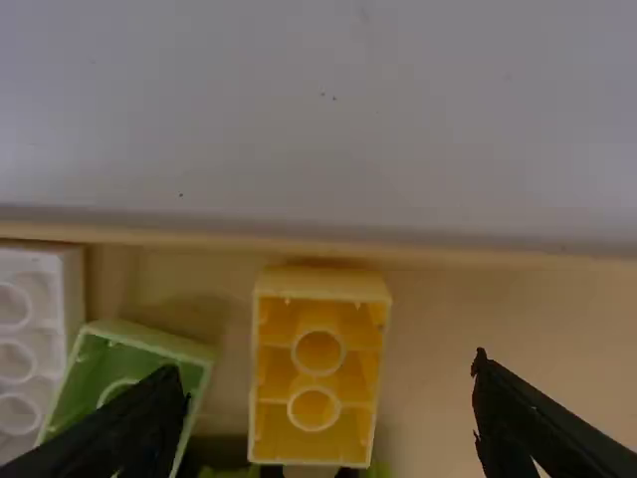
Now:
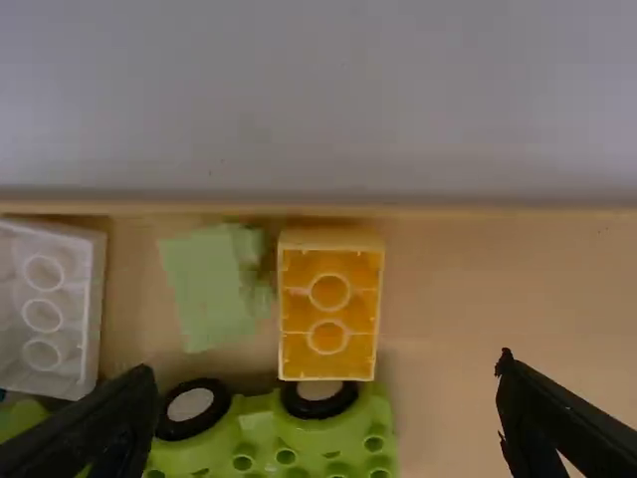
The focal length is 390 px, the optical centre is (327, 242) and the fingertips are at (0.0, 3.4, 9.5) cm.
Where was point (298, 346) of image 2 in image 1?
[274, 419]
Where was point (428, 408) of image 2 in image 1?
out of view
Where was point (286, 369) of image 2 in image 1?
[257, 449]
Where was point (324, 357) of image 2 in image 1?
[308, 434]
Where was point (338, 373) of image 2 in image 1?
[325, 456]
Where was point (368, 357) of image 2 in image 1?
[363, 436]
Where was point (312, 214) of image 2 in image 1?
[299, 252]
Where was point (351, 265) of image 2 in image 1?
[348, 318]
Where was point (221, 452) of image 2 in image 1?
out of view
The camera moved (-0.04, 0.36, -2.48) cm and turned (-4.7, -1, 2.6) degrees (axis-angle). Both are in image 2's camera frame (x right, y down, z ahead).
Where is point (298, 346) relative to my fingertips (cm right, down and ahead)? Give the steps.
Match in image 1: (274, 419)
Lens distortion: small
Without the rotation = (274, 419) rotated by (4.7, 1, -2.6) degrees = (290, 383)
Parallax in y = 383 − 346 = 37 px
Pixels from centre = 383 − 242 = 141 px
Depth = (focal length × move down − pixels from centre × move ahead) ÷ parallax = (390 × 0.36 − 141 × (-2.48)) ÷ 37 = (140.4 − (-349.68)) ÷ 37 = 490.08 ÷ 37 = 13.2 cm
Right of the camera = (x − centre x) × depth ÷ focal length = (298 − 327) × 13.2 ÷ 390 = -1.0 cm
Down from the camera = (y − centre y) × depth ÷ focal length = (346 − 242) × 13.2 ÷ 390 = 3.5 cm
From the fingertips = (right, down, depth) − fingertips = (-1.0, 3.5, 13.2) − (0.0, 3.4, 9.5) = (-1.0, 0.1, 3.7) cm
Between the fingers? no
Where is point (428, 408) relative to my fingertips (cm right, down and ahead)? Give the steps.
Match in image 1: out of view, so can't triangulate
Depth by eye ≈ 16.6 cm
Right of the camera = (x − centre x) × depth ÷ focal length = (428 − 327) × 16.6 ÷ 390 = 4.3 cm
Down from the camera = (y − centre y) × depth ÷ focal length = (408 − 242) × 16.6 ÷ 390 = 7.1 cm
From the fingertips = (right, down, depth) − fingertips = (4.3, 7.1, 16.6) − (0.0, 3.4, 9.5) = (4.3, 3.7, 7.1) cm
Between the fingers? no
